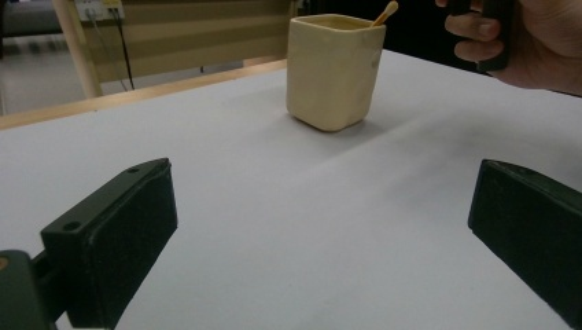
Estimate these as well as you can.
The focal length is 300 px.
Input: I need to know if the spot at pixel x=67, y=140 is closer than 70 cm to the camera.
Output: yep
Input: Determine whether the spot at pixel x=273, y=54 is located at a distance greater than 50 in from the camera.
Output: yep
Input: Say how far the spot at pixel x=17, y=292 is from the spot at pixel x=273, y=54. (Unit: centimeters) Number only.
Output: 205.8
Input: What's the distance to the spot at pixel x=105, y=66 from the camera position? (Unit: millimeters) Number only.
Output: 1383
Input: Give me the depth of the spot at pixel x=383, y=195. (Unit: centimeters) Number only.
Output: 25.8
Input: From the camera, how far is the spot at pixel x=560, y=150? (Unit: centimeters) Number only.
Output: 33.3
